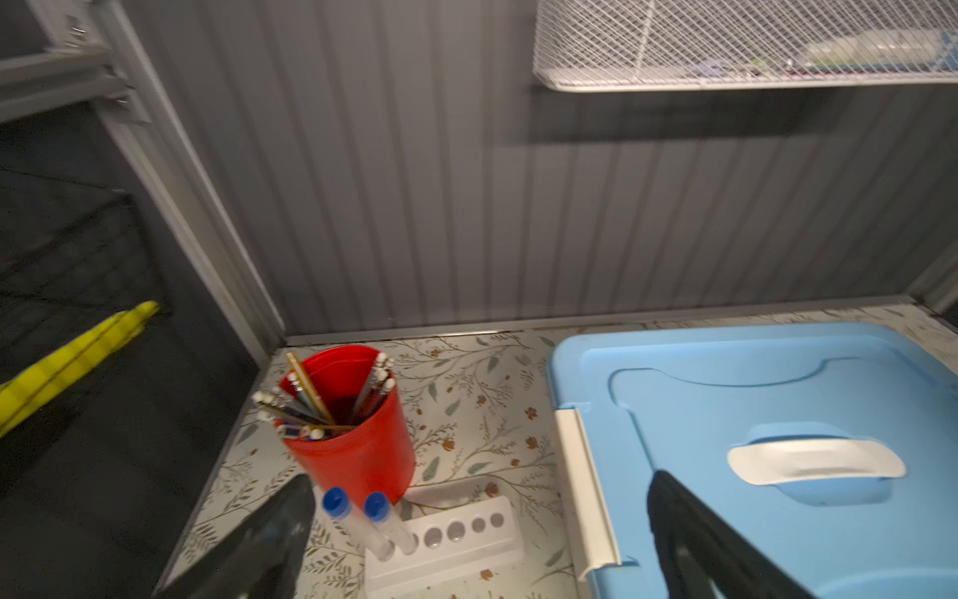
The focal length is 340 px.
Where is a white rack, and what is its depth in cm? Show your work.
Position in the image: (455, 544)
Edge pixels: (364, 569), (518, 525)
Size in the image = sqrt((518 - 364)**2 + (569 - 525)**2) = 160 px
True size ~ 14.2 cm
Distance from the camera = focal length * true size / size in the image = 340 * 14.2 / 160 = 30.2 cm
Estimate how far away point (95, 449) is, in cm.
31.9
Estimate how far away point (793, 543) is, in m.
0.20
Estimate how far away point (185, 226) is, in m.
0.42
